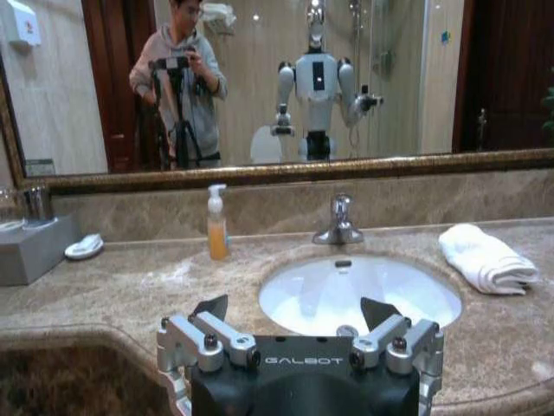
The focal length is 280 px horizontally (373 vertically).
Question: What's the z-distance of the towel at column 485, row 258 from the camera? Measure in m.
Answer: 0.487

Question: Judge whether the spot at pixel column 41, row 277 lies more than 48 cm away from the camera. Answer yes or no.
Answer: yes

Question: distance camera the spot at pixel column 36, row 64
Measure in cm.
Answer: 88.5

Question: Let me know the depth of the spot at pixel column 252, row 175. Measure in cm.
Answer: 70.9

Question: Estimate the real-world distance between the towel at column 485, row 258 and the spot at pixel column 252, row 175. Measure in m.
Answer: 0.502

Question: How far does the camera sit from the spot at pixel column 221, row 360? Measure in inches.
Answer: 4.3

